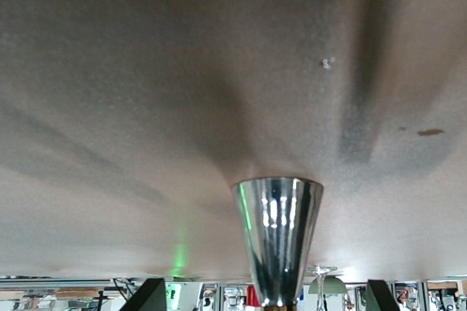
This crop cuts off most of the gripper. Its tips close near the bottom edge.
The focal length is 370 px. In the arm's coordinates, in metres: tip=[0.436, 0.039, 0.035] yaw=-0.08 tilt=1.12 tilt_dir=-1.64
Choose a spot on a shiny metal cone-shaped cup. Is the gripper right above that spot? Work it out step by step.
Shiny metal cone-shaped cup: pixel (277, 236)
Spot straight below the gripper: (264, 202)
Offset right in the picture ≈ 0.007 m
Offset up in the picture ≈ 0.033 m, ignoring height (the point only appears below the landing spot because of the viewpoint)
Picture right, in the arm's axes = (cos(yaw), sin(yaw)) = (cos(-0.08), sin(-0.08)) = (0.997, -0.080)
Picture up, in the arm's axes = (-sin(yaw), cos(yaw)) = (0.080, 0.997)
Move = offset right × picture right + offset up × picture up = 0.007 × (0.997, -0.080) + 0.033 × (0.080, 0.997) = (0.010, 0.032) m
Target = tip + move = (0.436, 0.039) + (0.010, 0.032) = (0.446, 0.071) m
Distance to move = √(0.010² + 0.032²) = 0.034 m
Lined up (within 0.02 m)? 0.034 ≥ 0.02, so no
